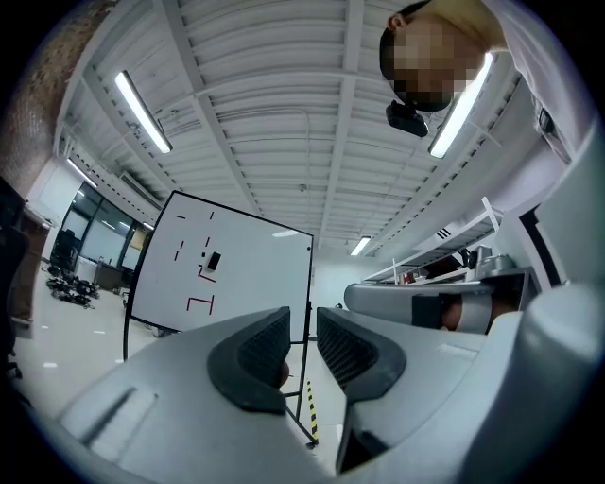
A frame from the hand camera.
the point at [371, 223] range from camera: 3.28 meters
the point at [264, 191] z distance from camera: 2.66 meters
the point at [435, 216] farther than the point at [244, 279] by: 1.40 meters
